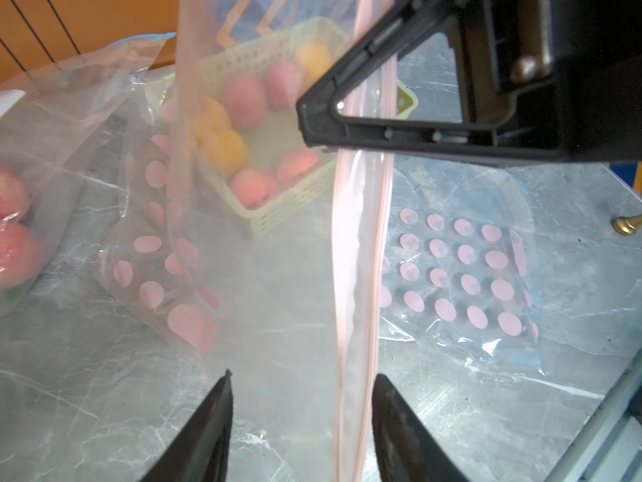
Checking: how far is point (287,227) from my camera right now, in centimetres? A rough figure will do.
36 cm from the camera.
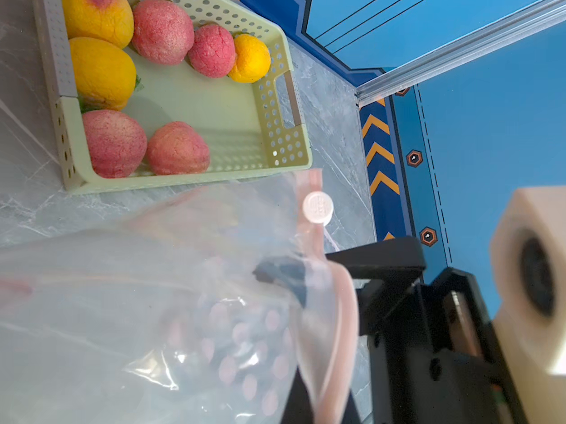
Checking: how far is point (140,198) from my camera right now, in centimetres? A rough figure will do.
35 cm from the camera.
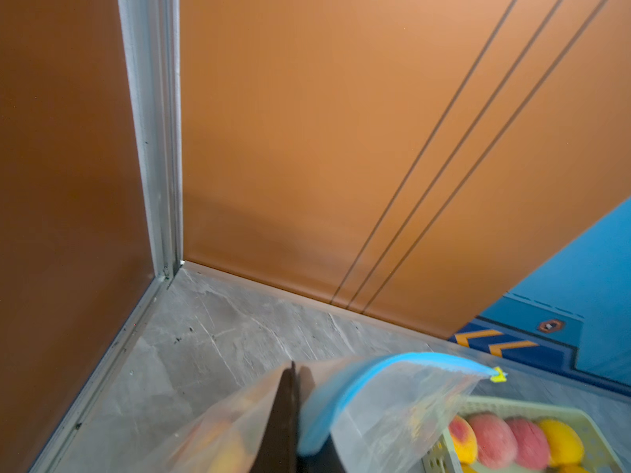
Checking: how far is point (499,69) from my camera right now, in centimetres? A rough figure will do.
29 cm from the camera.
